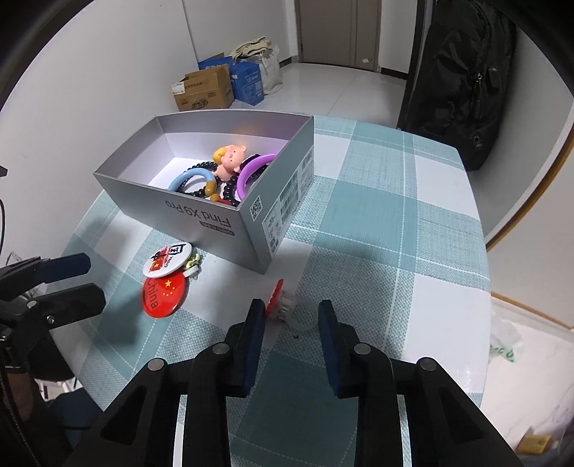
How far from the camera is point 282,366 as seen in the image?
111mm

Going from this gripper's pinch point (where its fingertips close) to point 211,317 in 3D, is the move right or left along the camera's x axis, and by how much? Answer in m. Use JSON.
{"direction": "left", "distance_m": 0.053}

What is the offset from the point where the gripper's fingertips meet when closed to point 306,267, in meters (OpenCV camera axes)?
(0.008, -0.024, 0.014)

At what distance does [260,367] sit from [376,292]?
0.274ft

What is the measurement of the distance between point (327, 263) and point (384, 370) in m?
0.087

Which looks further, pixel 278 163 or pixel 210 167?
pixel 210 167

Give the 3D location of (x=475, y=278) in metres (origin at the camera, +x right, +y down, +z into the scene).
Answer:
(0.138, 0.023, 0.123)

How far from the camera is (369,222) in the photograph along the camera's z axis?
0.158 meters

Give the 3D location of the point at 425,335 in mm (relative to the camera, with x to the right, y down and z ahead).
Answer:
(82, 53, 111)

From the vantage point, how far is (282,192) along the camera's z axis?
0.127 m

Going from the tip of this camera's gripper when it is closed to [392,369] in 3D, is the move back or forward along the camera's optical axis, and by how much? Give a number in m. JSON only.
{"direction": "back", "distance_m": 0.065}

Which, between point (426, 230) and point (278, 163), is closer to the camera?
point (278, 163)

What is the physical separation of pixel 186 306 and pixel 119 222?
0.138m

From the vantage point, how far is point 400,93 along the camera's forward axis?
1290 millimetres

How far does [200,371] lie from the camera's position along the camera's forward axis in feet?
0.206

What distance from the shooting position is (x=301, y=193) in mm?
163

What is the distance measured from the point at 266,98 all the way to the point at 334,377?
1561 millimetres

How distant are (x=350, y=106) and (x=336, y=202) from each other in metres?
1.298

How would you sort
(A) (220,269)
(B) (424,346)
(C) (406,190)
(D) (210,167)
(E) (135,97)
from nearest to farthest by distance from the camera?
(B) (424,346), (A) (220,269), (C) (406,190), (D) (210,167), (E) (135,97)

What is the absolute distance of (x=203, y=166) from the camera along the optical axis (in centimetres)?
19.7

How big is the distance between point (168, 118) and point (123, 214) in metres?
0.113

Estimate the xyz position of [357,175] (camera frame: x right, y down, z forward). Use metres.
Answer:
(0.059, -0.066, 0.186)

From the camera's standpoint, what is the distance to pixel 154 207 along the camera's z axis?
0.420 ft

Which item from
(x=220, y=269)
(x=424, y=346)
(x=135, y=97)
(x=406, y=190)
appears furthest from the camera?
(x=135, y=97)

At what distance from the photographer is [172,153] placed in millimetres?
219

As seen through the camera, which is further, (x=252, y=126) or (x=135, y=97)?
(x=135, y=97)

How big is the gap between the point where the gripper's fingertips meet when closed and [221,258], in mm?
63
